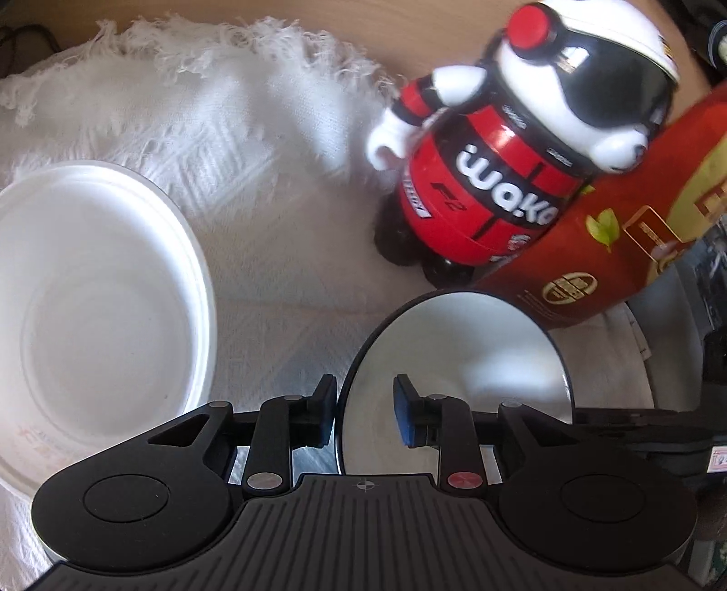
The Euclidean distance from the surface at (533, 561) to the surface at (250, 219) measures 21.0 cm.
The distance from the camera to the surface at (303, 178) comes out to 21.7 cm.
Given the surface at (197, 234) and the surface at (533, 561), the farther one from the lens is the surface at (197, 234).
By my estimate, the surface at (603, 246) is 18.3 cm from the camera.
From the lens, the surface at (324, 261) is about 22.5 cm away.
The range from the camera to the surface at (250, 219) is 19.8 cm.
In the real scene, the surface at (603, 246) and the surface at (197, 234) are separated by 25.9 cm, point to point.
The estimated depth of the surface at (78, 297) from the camera is 15.3 cm.
